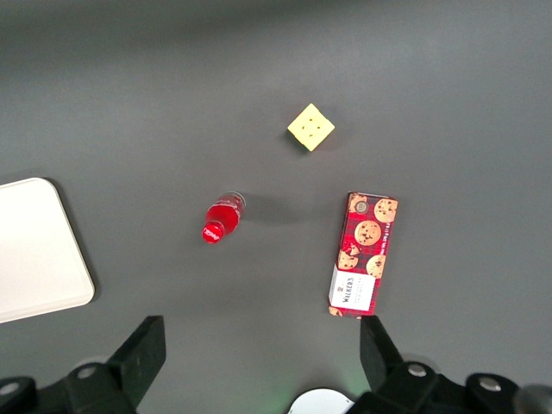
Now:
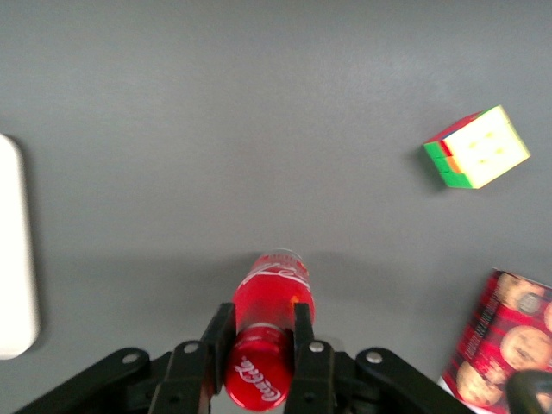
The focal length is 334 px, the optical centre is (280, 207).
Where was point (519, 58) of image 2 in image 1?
[331, 64]
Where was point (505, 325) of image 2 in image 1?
[353, 222]
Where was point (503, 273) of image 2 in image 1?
[350, 193]
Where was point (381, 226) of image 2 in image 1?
[275, 181]
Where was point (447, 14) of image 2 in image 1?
[282, 47]
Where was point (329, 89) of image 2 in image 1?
[224, 108]
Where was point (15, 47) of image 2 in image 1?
[34, 124]
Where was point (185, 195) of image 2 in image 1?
[157, 189]
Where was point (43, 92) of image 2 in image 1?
[58, 147]
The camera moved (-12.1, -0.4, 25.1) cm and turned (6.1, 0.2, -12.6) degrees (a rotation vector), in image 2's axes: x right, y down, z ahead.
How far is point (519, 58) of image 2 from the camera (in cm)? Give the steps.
In image 1: (331, 64)
Lens distortion: small
Corrected for the turn = (331, 64) rotated by (-6.1, -0.2, 12.6) degrees = (353, 118)
Parallax in x = 353 - 519 = -166 px
Pixels from centre = 353 - 280 = 73 px
Depth = (focal length * move right - pixels from centre * move ahead) / parallax = (334 * (-12.1) - 73 * 25.1) / (-166) = (-4041.4 - 1832.3) / (-166) = -5873.7 / (-166) = 35.4 cm
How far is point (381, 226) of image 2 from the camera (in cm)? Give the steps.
In image 1: (275, 181)
Lens distortion: small
Corrected for the turn = (275, 181) rotated by (-6.1, -0.2, 12.6) degrees = (276, 216)
Parallax in x = 276 - 381 = -105 px
Pixels from centre = 276 - 280 = -4 px
Depth = (focal length * move right - pixels from centre * move ahead) / parallax = (334 * (-12.1) - (-4) * 25.1) / (-105) = (-4041.4 - (-100.4)) / (-105) = -3941 / (-105) = 37.5 cm
